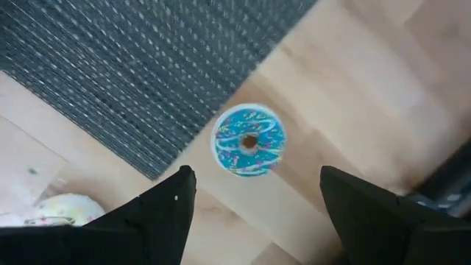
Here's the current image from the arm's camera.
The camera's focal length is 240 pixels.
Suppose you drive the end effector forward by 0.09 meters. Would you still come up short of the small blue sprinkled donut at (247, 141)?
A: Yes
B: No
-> B
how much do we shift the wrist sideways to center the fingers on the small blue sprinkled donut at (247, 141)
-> 0.004 meters left
